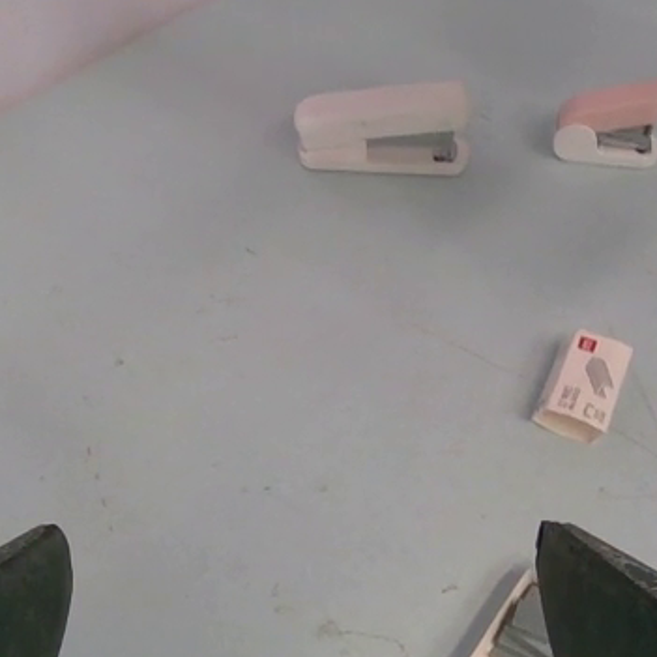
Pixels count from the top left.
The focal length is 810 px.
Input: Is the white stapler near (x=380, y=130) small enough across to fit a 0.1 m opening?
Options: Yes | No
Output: Yes
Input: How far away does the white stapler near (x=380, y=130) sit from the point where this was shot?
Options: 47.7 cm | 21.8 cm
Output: 47.7 cm
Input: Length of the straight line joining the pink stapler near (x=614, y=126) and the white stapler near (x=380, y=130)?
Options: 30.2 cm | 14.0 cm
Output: 14.0 cm
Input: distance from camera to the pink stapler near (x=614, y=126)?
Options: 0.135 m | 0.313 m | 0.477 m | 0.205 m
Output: 0.477 m
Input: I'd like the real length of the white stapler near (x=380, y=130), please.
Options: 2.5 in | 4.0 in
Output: 4.0 in
